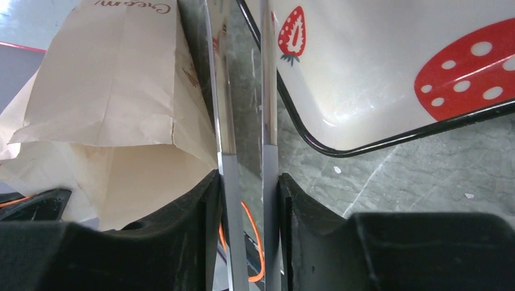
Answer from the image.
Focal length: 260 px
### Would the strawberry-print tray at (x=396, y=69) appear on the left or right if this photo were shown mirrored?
Left.

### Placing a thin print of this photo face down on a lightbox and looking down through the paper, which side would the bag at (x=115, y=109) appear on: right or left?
Right.

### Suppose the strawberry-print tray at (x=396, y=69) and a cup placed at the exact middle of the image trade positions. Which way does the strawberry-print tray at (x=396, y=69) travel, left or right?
Left.

